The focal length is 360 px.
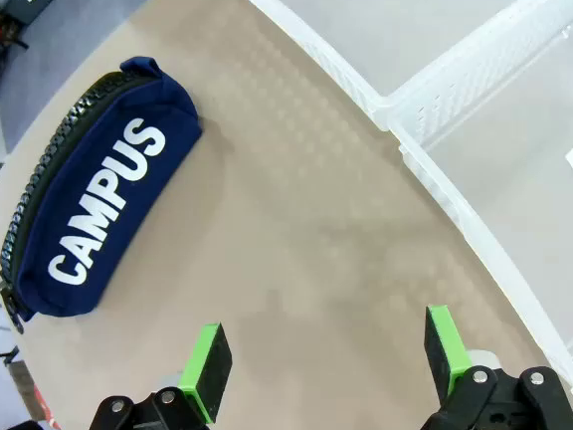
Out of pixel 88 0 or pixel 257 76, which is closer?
pixel 257 76

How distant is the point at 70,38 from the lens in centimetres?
166.0

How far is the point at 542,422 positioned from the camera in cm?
6.1

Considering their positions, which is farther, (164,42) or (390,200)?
(164,42)

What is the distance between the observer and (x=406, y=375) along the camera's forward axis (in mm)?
220

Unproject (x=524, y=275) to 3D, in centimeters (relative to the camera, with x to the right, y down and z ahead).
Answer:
(16.1, 4.0, 20.5)

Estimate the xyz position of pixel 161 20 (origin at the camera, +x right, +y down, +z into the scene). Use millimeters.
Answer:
(-125, -195, 310)

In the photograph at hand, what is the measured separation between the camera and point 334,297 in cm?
23.9

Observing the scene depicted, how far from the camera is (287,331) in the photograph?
24.4 centimetres

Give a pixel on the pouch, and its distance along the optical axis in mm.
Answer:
(95,201), 257 mm

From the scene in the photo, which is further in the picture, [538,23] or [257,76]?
[257,76]

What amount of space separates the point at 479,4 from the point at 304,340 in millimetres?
301

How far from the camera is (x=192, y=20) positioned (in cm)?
30.0

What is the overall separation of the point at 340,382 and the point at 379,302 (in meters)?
0.063

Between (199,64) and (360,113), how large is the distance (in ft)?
0.484

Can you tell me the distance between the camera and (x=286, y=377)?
240mm

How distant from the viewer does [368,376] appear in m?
0.227

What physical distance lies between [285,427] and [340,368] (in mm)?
64
